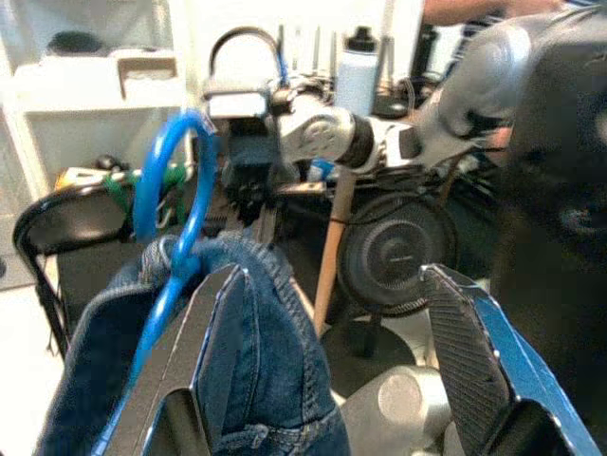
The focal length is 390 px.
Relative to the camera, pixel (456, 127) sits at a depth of 0.367 m.
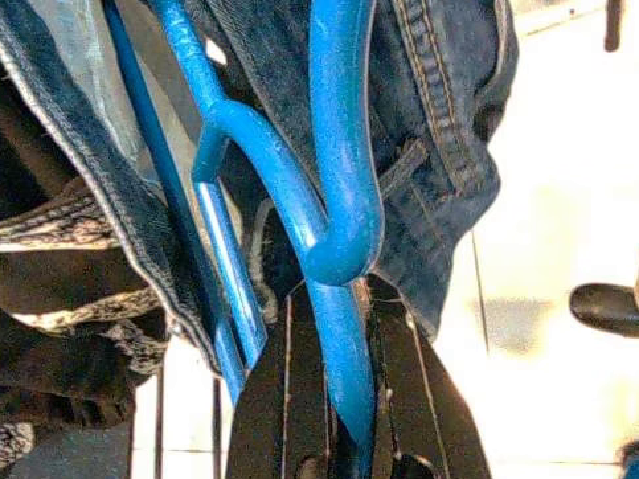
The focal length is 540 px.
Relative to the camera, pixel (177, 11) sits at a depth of 0.125 m.
